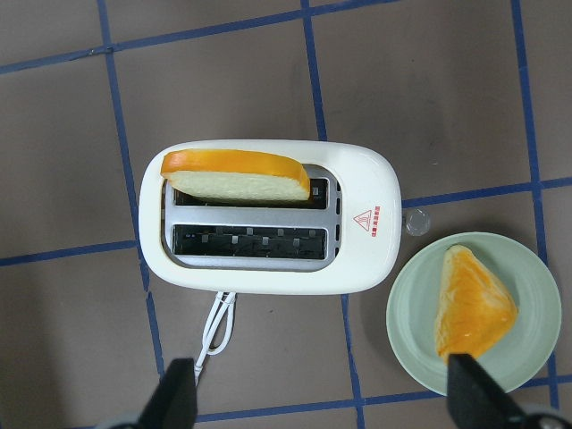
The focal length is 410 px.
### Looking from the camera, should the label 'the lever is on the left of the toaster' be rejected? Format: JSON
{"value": "yes"}

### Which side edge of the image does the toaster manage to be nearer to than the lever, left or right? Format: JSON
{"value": "left"}

